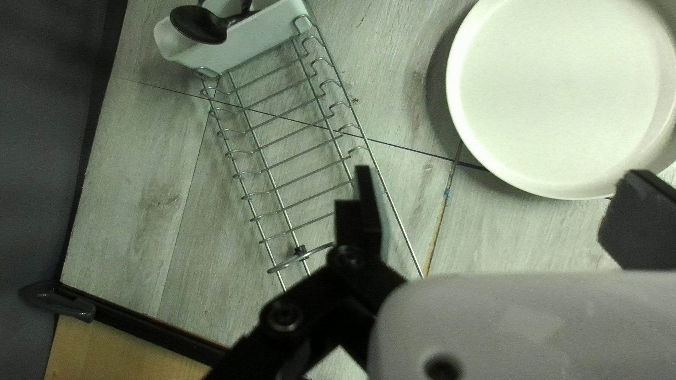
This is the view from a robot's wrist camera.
Measure the straight-line distance from the point at (424, 336) to the point at (568, 73).
[a] 740 mm [b] 290 mm [c] 463 mm

[c]

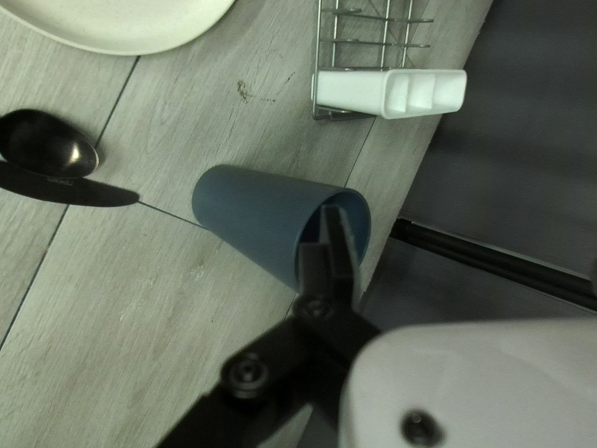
Measure the straight-line distance from the point at (301, 418) to the point at (103, 122).
[a] 299 mm [b] 517 mm

[b]

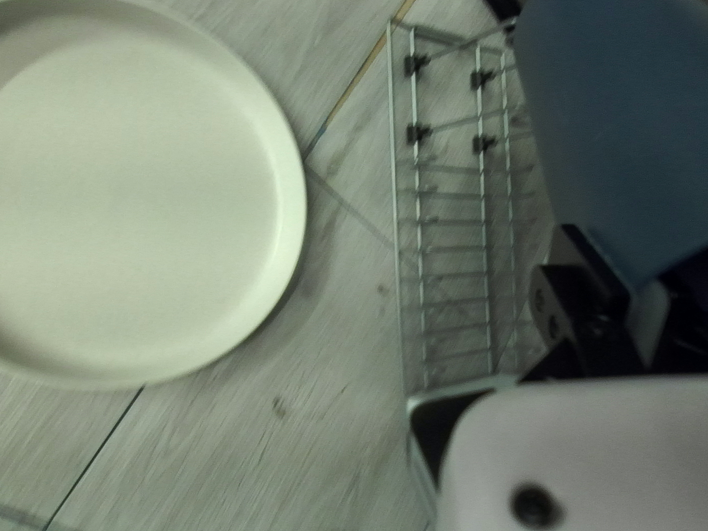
Measure the straight-line distance from the point at (100, 458) to the point at (617, 201).
[a] 350 mm [b] 64 mm [c] 112 mm [d] 198 mm

[a]

